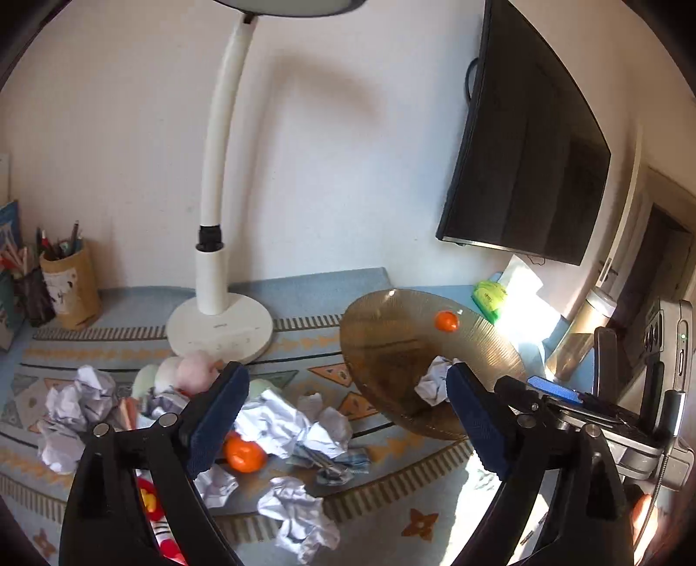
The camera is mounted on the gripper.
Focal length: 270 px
* **camera distance the spot at pixel 358,414 minus the mat at 391,488:** 3.1 inches
* **the spot at pixel 339,311/the spot at pixel 212,269 farther from lens:** the spot at pixel 339,311
* **camera-to-spot at pixel 450,321 distance:** 16.1 inches
* **the spot at pixel 148,116 z-depth:** 9.3 inches
* **the spot at pixel 303,451 distance to camera:** 8.7 inches
* **est. distance the mat at 391,488 to the spot at pixel 292,379:** 6.9 inches
* **Euclidean the spot at pixel 358,414–the spot at pixel 148,116:** 19.0 inches
